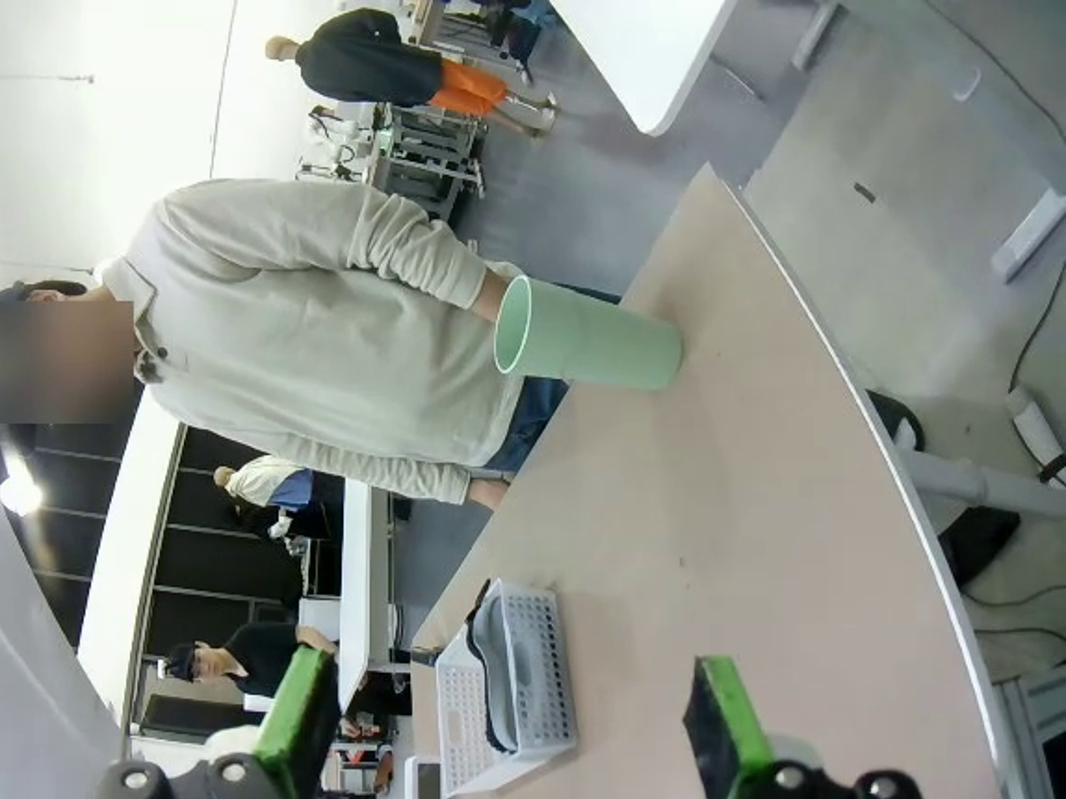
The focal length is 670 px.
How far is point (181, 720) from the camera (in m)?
5.963
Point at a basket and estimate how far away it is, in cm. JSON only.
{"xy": [532, 692], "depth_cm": 69.7}
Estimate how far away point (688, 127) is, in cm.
217.1
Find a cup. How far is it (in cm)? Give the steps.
Position in the image: (595, 344)
Edges: (495, 319), (676, 371)
Apparent span = sqrt((676 - 495)^2 + (371 - 319)^2) = 188 px
Physical span: about 17.2 cm
Depth = focal length * physical span / apparent span = 670 * 17.2 / 188 = 61.3 cm
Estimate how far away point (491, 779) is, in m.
0.785
